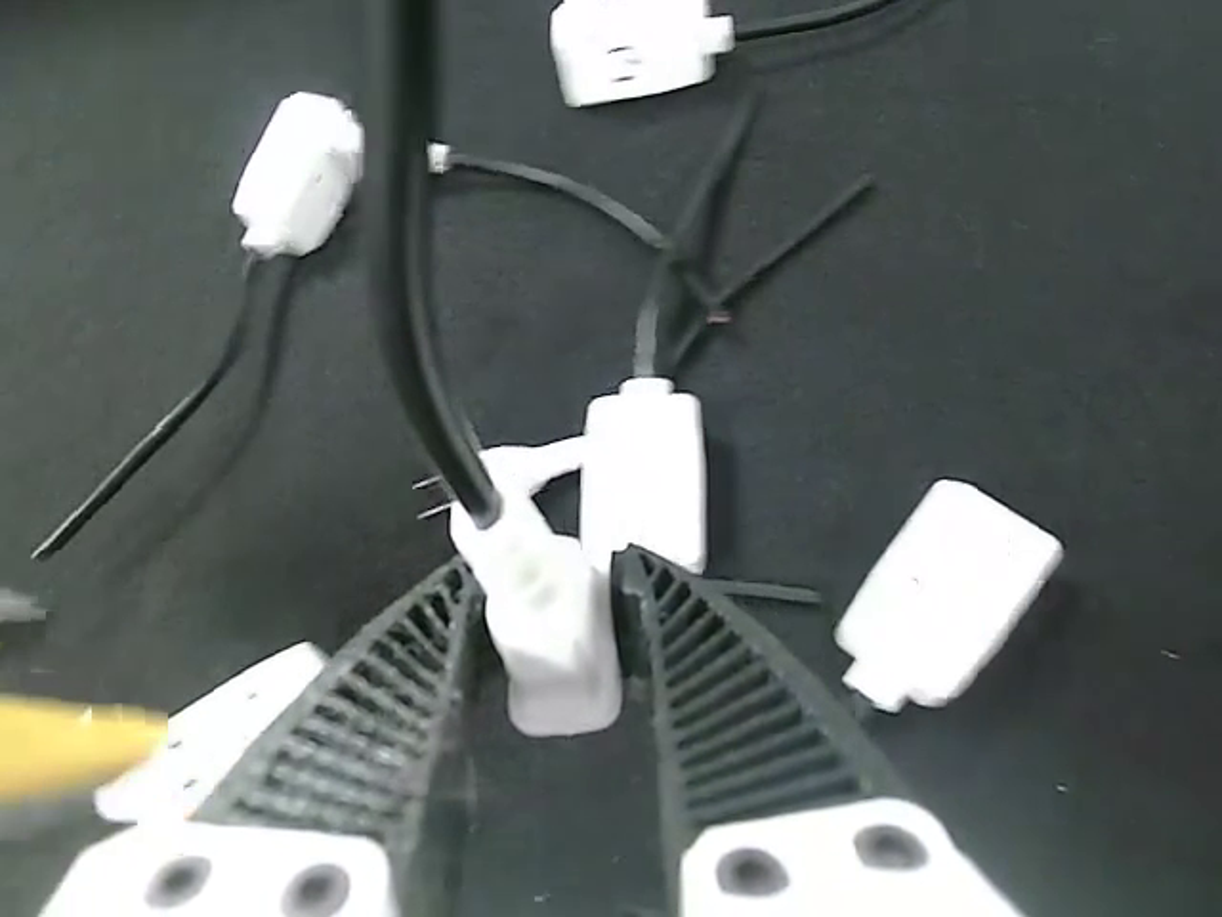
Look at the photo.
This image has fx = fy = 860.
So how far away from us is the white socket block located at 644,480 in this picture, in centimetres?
22.9
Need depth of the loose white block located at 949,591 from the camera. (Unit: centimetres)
20.5
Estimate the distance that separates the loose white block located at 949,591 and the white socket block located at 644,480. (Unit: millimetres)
79
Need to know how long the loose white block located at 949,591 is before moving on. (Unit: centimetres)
5.7
